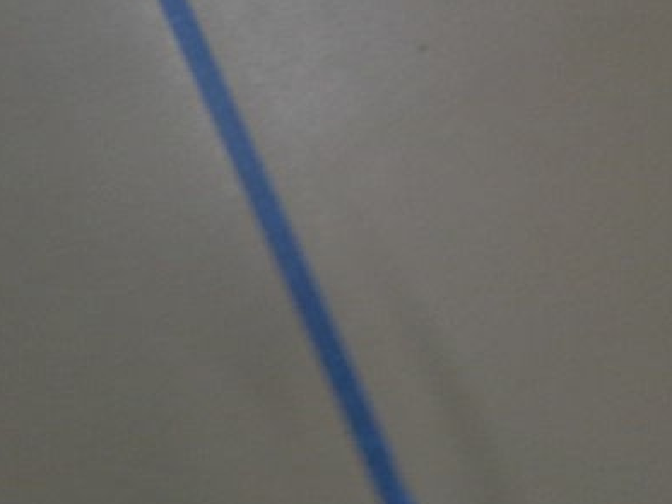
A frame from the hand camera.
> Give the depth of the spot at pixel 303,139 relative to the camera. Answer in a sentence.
Along the camera's viewing axis, the spot at pixel 303,139 is 287 millimetres out.
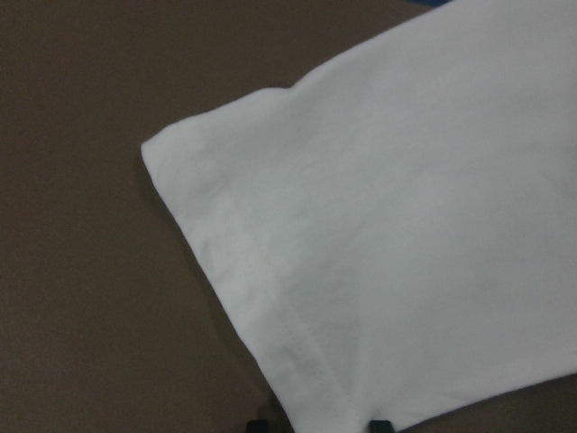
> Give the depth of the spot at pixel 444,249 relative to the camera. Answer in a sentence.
Along the camera's viewing axis, the spot at pixel 444,249 is 154 millimetres out.
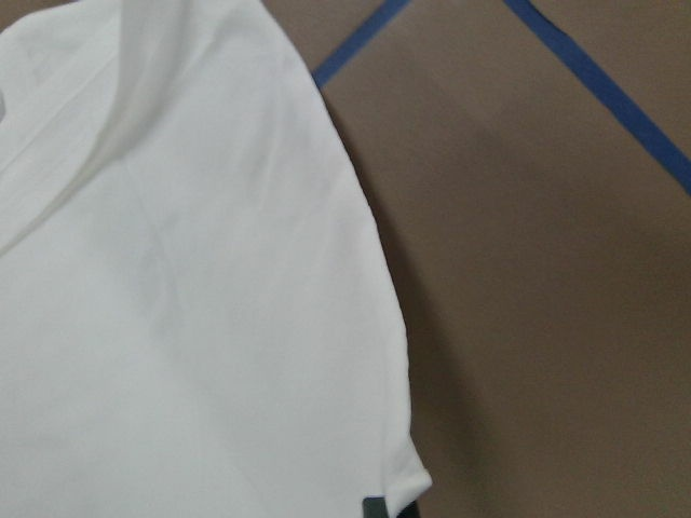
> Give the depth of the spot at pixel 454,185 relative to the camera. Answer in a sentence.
Along the camera's viewing axis, the spot at pixel 454,185 is 246 millimetres out.
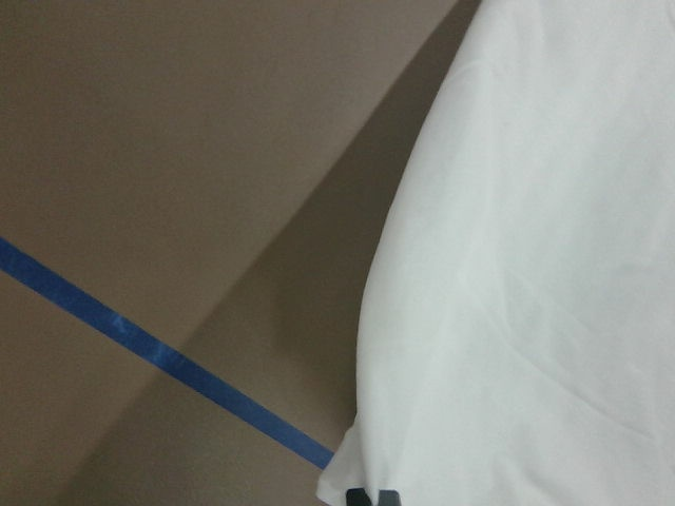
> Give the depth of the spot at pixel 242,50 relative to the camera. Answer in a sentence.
Along the camera's viewing axis, the spot at pixel 242,50 is 212 millimetres out.
